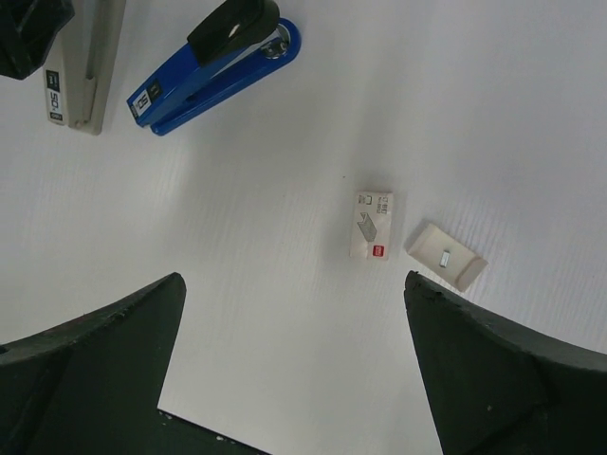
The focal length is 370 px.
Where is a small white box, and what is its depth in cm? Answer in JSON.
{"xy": [372, 223], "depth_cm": 29.0}
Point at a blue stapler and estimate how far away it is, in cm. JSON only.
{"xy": [243, 42], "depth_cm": 25.8}
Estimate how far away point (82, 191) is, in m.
0.359
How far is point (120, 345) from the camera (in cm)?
9.5
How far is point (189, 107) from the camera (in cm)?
32.0
